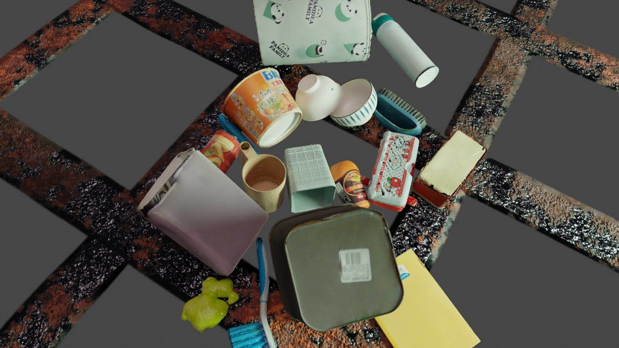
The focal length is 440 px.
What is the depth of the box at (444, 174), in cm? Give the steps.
Opposite edges: (471, 138), (424, 199)
Physical span parallel to the image plane ≈ 16.6 cm
Apparent span = √((471 − 424)² + (199 − 138)²) = 77 px
Depth = focal length × physical span / apparent span = 440 × 16.6 / 77 = 94.9 cm
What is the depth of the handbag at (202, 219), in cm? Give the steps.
Opposite edges: (160, 175), (252, 244)
Physical span parallel to the image plane ≈ 20.7 cm
Apparent span = √((252 − 160)² + (244 − 175)²) = 115 px
Depth = focal length × physical span / apparent span = 440 × 20.7 / 115 = 79.2 cm
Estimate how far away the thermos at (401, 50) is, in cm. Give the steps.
Opposite edges: (373, 18), (431, 82)
Physical span parallel to the image plane ≈ 21.9 cm
Apparent span = √((431 − 373)² + (82 − 18)²) = 86 px
Depth = focal length × physical span / apparent span = 440 × 21.9 / 86 = 112.0 cm
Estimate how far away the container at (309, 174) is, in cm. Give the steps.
Opposite edges: (305, 145), (314, 209)
Physical span parallel to the image plane ≈ 13.2 cm
Apparent span = √((314 − 305)² + (209 − 145)²) = 65 px
Depth = focal length × physical span / apparent span = 440 × 13.2 / 65 = 89.4 cm
